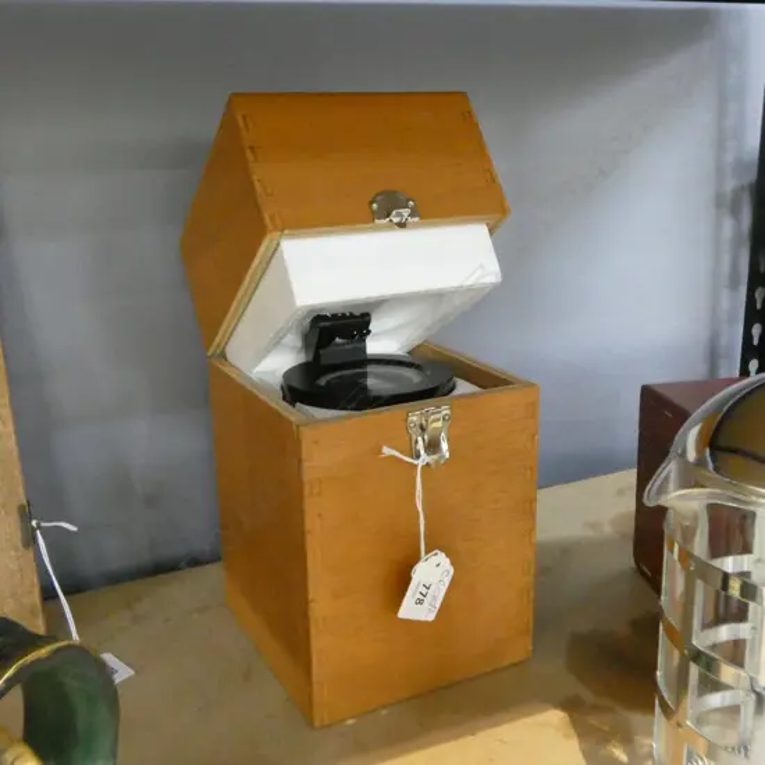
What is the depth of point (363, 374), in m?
0.718
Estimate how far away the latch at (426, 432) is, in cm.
66.4
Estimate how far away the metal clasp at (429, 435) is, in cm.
66.4
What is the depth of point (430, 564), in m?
0.674
